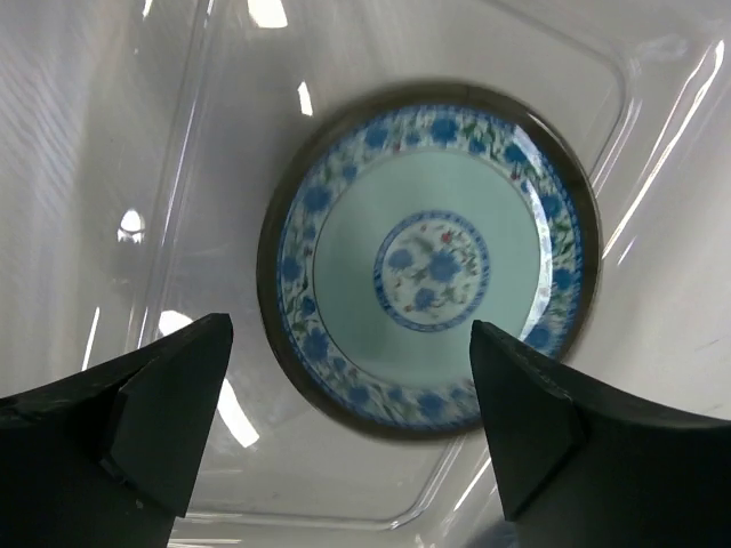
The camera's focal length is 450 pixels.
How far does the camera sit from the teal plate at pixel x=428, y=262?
Approx. 0.198 m.
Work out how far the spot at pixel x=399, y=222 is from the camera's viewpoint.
Approx. 0.191 m.
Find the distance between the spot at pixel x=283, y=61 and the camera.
Approx. 0.168 m.
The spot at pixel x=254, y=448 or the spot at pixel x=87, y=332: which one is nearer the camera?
The spot at pixel x=87, y=332.
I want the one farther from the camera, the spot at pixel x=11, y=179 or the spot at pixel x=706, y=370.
The spot at pixel x=706, y=370.
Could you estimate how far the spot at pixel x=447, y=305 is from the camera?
Approx. 0.199 m.
